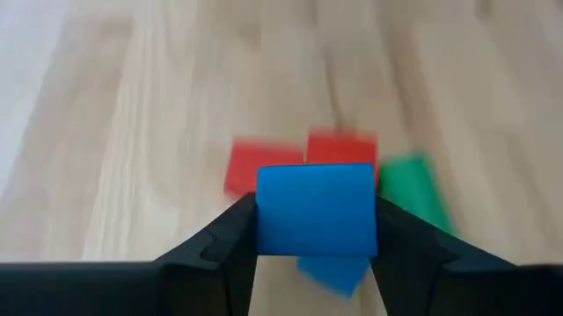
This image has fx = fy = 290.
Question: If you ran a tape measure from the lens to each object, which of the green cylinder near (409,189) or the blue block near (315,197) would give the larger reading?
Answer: the green cylinder

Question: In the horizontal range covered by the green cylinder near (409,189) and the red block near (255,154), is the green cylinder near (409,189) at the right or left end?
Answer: right

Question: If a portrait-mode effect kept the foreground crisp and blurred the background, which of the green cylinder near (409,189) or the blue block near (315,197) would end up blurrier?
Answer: the green cylinder

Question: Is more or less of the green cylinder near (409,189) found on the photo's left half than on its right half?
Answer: less

